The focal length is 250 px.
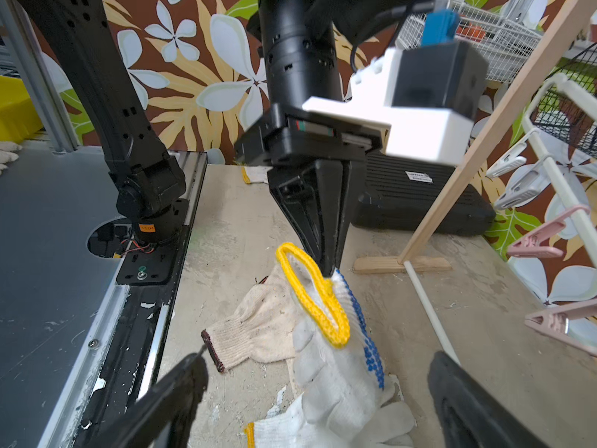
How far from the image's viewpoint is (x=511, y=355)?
40.2cm

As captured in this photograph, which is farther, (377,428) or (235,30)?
(235,30)

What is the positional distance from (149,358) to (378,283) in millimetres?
374

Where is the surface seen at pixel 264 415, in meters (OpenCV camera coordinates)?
(-0.040, 0.217, 0.309)

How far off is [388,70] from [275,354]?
34.5 centimetres

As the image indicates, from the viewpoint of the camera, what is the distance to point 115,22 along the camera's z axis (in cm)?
50.8

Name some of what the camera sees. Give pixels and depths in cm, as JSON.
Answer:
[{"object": "clips", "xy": [535, 244], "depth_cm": 23.5}]

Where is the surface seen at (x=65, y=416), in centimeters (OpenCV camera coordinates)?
(-24.9, 19.3, 28.7)

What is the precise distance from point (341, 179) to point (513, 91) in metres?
0.267

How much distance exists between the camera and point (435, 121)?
0.102m

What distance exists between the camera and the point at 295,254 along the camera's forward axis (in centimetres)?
15.7

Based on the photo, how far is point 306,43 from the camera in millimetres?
174

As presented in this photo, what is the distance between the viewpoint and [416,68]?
10.7 cm

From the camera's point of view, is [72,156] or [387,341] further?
[72,156]

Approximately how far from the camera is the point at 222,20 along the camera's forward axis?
524mm

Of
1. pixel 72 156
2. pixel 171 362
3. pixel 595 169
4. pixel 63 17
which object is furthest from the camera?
pixel 72 156

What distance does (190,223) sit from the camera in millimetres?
519

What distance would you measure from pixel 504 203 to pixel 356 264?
0.840 ft
